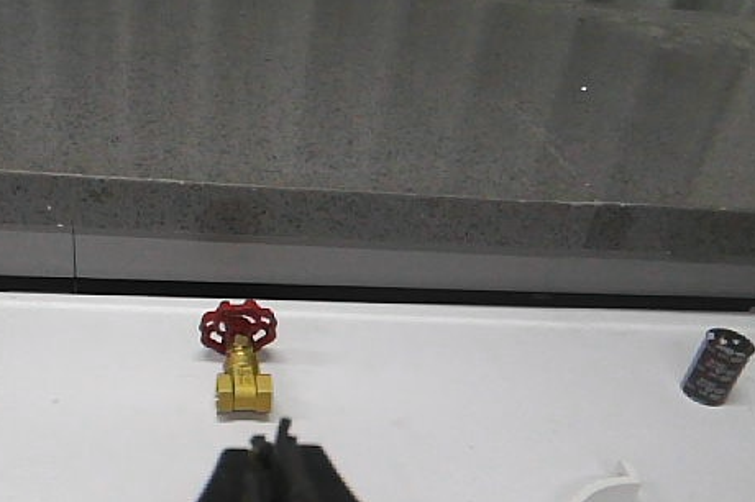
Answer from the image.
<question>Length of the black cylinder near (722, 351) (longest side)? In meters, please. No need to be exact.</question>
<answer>0.05 meters</answer>
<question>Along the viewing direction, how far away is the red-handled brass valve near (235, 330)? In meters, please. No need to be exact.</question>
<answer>0.53 meters</answer>
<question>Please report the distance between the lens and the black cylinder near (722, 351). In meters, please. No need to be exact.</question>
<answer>0.53 meters</answer>
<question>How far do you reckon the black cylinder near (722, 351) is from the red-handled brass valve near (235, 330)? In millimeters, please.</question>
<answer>320 millimeters</answer>
